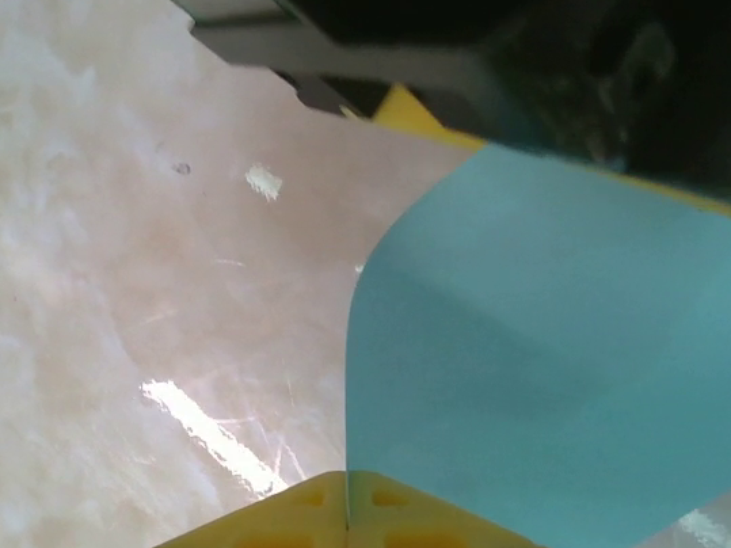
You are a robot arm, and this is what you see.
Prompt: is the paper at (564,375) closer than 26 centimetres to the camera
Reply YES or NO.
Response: YES

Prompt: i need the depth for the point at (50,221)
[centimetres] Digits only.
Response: 15.9

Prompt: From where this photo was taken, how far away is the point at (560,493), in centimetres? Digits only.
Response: 12.6

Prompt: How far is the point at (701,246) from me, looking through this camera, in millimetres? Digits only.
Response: 127

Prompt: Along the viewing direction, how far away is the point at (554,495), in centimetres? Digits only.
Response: 12.6

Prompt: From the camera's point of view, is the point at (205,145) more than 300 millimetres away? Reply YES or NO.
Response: NO

